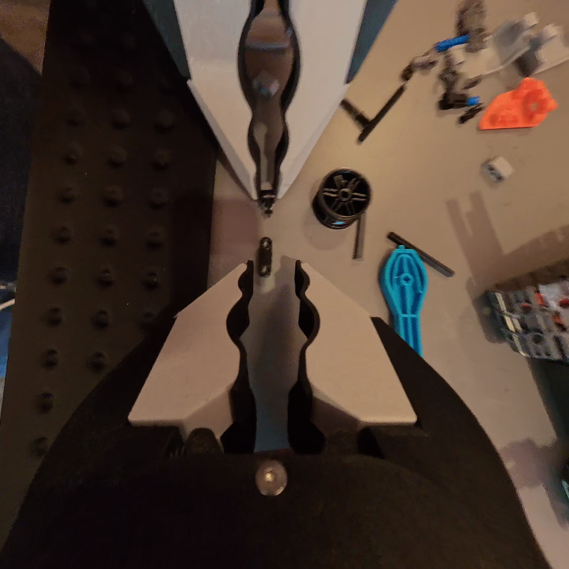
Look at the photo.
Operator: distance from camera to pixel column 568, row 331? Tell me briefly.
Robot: The camera is 134 mm from pixel column 568, row 331.
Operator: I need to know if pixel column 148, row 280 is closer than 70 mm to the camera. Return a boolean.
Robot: false
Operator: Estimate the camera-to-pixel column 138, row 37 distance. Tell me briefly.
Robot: 153 mm, roughly.
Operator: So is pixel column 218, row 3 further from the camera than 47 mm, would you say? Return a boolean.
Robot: true
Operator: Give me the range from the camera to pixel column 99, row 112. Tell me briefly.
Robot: Its depth is about 147 mm.
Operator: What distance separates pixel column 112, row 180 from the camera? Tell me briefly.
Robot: Approximately 144 mm.
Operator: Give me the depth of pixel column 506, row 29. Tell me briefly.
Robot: 184 mm.
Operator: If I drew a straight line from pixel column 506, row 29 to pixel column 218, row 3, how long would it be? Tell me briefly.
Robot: ~201 mm
